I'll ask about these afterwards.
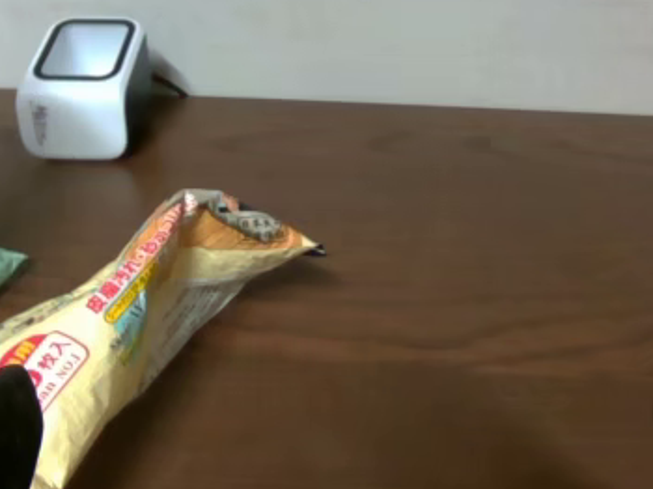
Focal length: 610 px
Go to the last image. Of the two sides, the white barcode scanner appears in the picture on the left.
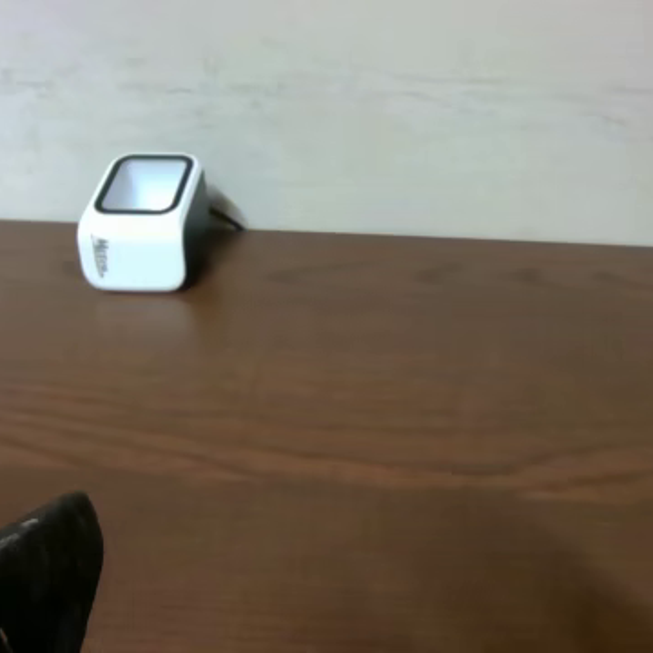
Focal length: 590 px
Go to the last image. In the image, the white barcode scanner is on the left.
